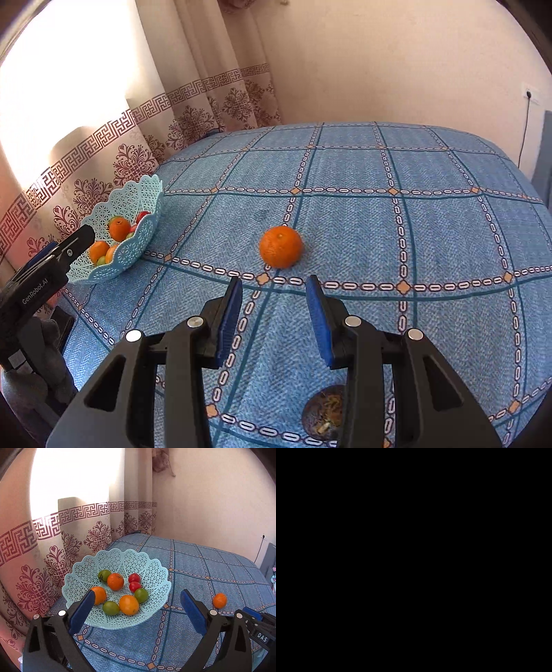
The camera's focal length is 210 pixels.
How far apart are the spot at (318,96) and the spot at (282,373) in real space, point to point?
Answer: Approximately 112.6 cm
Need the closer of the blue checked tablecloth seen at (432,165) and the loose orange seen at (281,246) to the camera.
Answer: The loose orange
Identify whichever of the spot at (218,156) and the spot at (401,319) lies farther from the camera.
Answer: The spot at (218,156)
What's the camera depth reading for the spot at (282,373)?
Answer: Approximately 12.9 cm
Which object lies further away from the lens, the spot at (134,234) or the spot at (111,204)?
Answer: The spot at (111,204)
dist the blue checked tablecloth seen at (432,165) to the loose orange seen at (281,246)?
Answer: Approximately 26.1 cm
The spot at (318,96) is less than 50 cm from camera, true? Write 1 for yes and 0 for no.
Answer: 0
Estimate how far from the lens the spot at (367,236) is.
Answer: Approximately 19.8 cm
